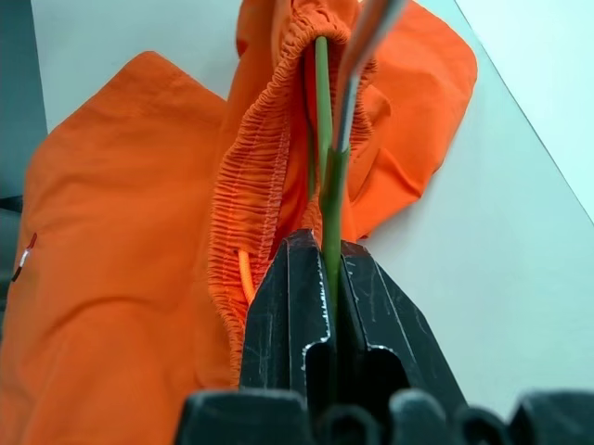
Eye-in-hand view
pixel (100, 251) range from camera (millimeters): 210
camera range to pixel (325, 258) (millimeters): 75
camera range to pixel (154, 331) (millimeters): 204
pixel (137, 246) depth from viewpoint (millimeters): 215
pixel (337, 375) range from camera (millimeters): 62
which farther pixel (44, 251) vs pixel (175, 156): pixel (175, 156)
Distance (pixel (44, 251), pixel (100, 251)) (millimeters): 34
